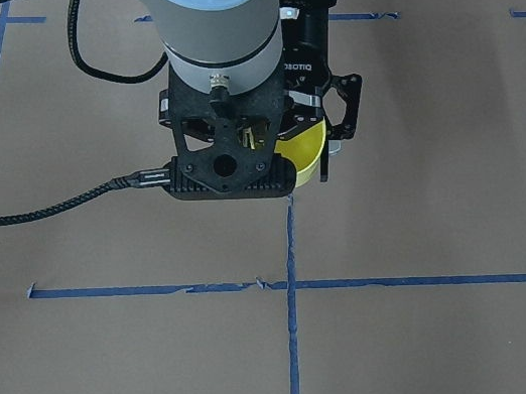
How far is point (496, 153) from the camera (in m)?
0.92
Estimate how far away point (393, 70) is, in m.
0.97
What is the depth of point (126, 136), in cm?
90.5
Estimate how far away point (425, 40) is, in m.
0.99
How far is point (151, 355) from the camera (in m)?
0.79
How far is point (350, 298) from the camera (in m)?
0.83
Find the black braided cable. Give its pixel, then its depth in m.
(146, 177), 0.446 m
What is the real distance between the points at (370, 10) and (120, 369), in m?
0.59
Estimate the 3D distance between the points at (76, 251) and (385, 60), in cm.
47.9
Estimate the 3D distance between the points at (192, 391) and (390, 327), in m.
0.24
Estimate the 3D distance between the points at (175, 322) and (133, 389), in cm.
8.6
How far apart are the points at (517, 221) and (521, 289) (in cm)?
9.0
